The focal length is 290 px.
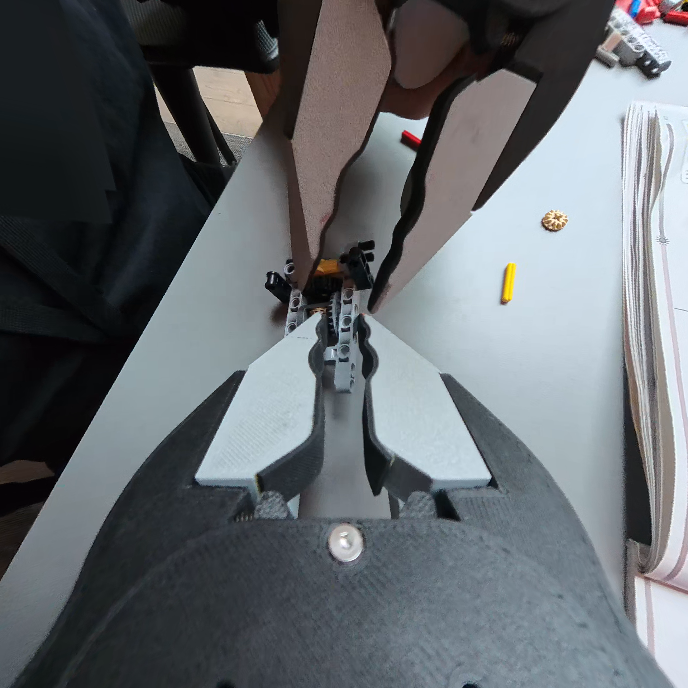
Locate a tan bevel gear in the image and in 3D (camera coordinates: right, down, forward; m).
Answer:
(555, 220), at (0.123, -0.072, 0.168)

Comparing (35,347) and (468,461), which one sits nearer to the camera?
(468,461)

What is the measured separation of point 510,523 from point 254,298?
0.545ft

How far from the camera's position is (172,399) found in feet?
0.553

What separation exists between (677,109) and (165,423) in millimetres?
364

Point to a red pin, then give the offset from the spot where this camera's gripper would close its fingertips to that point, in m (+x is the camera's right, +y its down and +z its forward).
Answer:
[411,138], offset (0.046, -0.125, 0.042)

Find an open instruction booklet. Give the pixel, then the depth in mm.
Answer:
[655, 335], 137 mm

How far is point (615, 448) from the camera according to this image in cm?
13.7

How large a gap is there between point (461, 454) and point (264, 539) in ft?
0.154

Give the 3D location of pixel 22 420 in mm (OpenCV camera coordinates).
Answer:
(-189, 45, 169)

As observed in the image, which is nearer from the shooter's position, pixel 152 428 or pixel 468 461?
pixel 468 461

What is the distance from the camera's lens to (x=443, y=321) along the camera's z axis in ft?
0.537

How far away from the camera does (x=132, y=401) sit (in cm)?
17.1

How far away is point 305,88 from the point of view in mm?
92

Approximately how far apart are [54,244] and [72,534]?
15.6cm

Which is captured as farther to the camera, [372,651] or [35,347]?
[35,347]

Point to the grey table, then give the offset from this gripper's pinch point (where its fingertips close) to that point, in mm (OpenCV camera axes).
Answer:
(483, 372), offset (75, 29, 1)

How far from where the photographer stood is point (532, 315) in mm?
159

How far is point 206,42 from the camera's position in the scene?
27.4 cm

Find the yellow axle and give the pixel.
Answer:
(508, 281)

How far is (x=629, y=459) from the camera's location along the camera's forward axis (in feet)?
0.442

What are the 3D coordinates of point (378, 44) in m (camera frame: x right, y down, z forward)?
(0.010, -0.090, 0.087)
